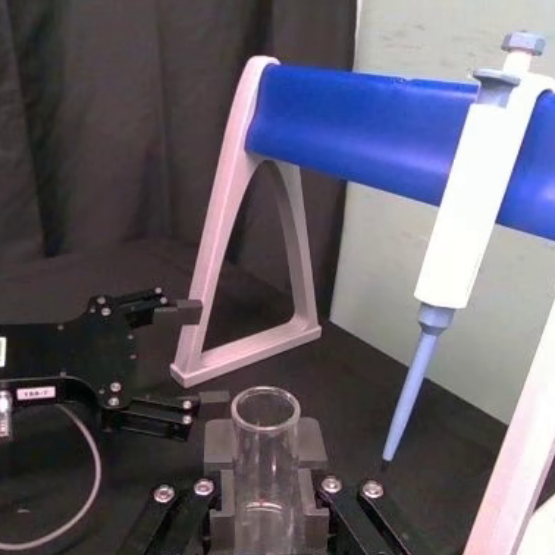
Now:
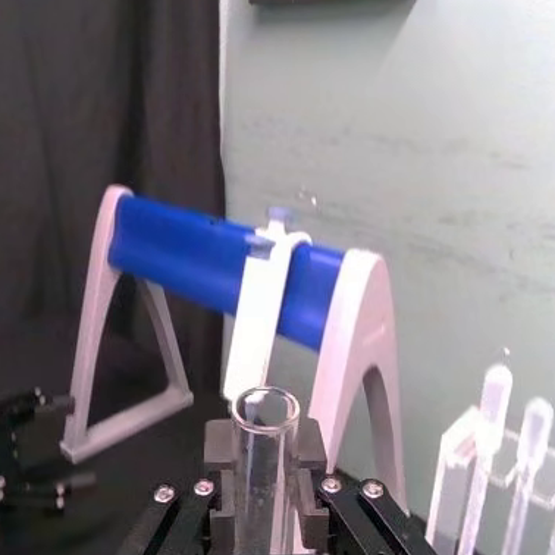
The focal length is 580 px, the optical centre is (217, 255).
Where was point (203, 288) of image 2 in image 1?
[385, 168]
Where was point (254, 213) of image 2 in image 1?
hidden
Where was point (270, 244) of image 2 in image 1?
[513, 82]
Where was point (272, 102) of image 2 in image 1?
[424, 4]
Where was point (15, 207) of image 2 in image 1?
[125, 114]
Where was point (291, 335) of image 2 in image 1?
[521, 224]
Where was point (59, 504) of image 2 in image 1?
[185, 420]
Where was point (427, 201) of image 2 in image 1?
out of view
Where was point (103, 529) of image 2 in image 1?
hidden
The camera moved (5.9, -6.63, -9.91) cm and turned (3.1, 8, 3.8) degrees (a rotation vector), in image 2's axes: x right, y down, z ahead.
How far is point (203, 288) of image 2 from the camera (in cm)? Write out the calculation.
Same point in image 1: (385, 168)
Lens distortion: small
Without the rotation = (385, 168) rotated by (-3.1, -8, -3.8) degrees = (294, 194)
Disparity in y = 194 − 288 = -94 px
Pixels from centre = 194 − 255 = -61 px
Depth = (focal length × move down − pixels from centre × move ahead) ÷ disparity = (580 × (-6.63) − (-61) × (-9.91)) ÷ (-94) = (-3845.4 − 604.51) ÷ (-94) = -4449.91 ÷ (-94) = 47.3 cm
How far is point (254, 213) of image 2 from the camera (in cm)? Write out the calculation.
Same point in image 1: hidden, so can't triangulate
Depth by eye ≈ 103.0 cm
